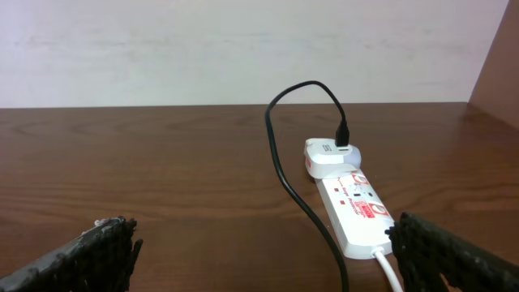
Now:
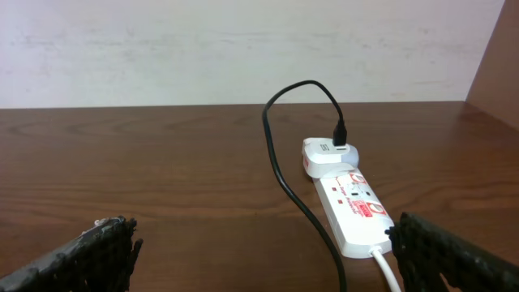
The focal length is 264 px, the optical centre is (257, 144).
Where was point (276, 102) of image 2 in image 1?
[278, 102]
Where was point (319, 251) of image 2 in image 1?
[322, 251]
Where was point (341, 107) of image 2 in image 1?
[344, 108]
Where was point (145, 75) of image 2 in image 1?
[148, 75]
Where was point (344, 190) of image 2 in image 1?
[346, 190]
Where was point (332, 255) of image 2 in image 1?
[334, 255]
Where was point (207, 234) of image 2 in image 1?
[209, 233]
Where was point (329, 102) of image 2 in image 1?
[332, 103]
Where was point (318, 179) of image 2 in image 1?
[320, 180]
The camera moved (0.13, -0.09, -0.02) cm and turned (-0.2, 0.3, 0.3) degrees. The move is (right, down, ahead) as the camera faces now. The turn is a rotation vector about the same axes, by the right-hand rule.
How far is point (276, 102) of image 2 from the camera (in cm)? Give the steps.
Same point in image 1: (278, 102)
Lens distortion: small
Corrected for the turn = (278, 102) rotated by (0.2, -0.3, -0.3) degrees = (276, 101)
Disparity in y = 101 − 102 = -1 px, too small to triangulate
Depth ≈ 62.4 cm
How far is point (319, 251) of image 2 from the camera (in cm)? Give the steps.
Same point in image 1: (322, 251)
Lens distortion: small
Corrected for the turn = (322, 251) rotated by (0.2, -0.3, -0.3) degrees = (321, 249)
Disparity in x = 321 − 319 = 2 px, too small to triangulate
Depth ≈ 28.0 cm
